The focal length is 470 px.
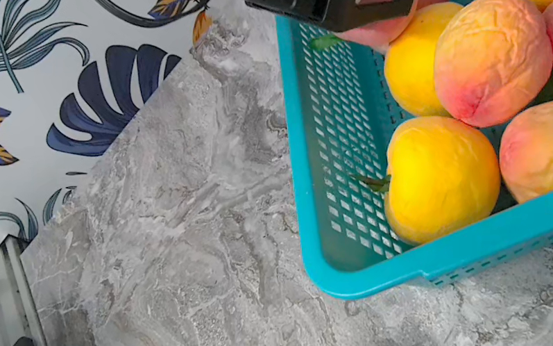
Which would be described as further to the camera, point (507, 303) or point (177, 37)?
point (177, 37)

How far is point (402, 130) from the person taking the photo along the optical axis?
0.287 meters

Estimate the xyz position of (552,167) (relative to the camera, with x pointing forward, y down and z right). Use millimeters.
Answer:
(232, -3, 149)

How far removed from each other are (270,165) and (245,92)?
123 millimetres

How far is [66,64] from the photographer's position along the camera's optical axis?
0.688m

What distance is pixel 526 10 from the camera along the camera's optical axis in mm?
255

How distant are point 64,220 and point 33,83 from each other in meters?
0.173

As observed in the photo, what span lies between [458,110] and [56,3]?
0.567 m

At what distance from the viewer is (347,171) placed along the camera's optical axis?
1.046ft

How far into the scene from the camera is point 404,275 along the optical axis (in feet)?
0.701

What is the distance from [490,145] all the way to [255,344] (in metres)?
0.231

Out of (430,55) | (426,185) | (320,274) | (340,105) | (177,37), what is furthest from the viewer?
(177,37)

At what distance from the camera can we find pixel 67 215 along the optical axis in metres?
0.668

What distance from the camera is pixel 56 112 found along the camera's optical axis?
704mm

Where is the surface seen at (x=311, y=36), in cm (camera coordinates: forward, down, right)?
(39.6, -10.5, 3.2)

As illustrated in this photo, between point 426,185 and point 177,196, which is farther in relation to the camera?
point 177,196

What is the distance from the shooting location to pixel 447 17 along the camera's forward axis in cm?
32.2

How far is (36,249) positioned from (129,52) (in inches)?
11.11

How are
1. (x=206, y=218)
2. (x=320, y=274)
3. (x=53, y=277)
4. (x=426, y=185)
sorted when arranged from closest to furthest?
(x=320, y=274) → (x=426, y=185) → (x=206, y=218) → (x=53, y=277)

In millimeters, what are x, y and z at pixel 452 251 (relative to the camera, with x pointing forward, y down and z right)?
(204, 34, 82)

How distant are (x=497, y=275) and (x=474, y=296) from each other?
20 mm

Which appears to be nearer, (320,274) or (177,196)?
(320,274)

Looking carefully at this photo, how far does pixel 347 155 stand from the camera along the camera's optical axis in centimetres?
33.1
